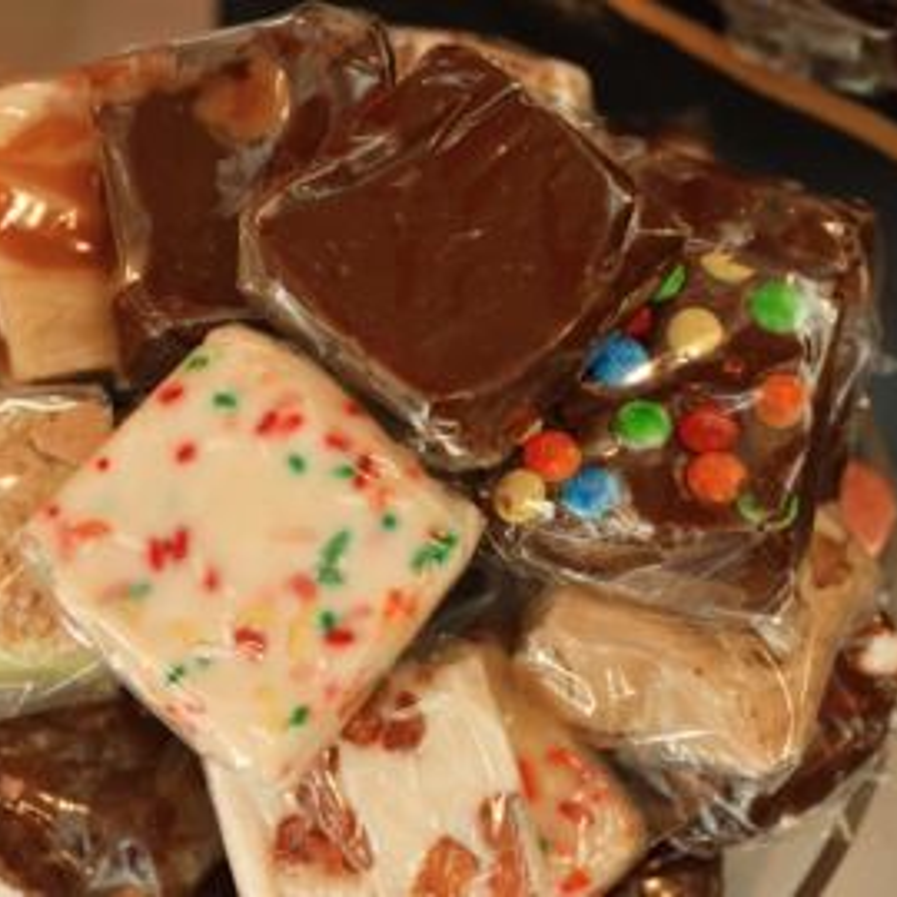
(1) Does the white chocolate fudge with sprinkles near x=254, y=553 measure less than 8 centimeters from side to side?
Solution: Yes
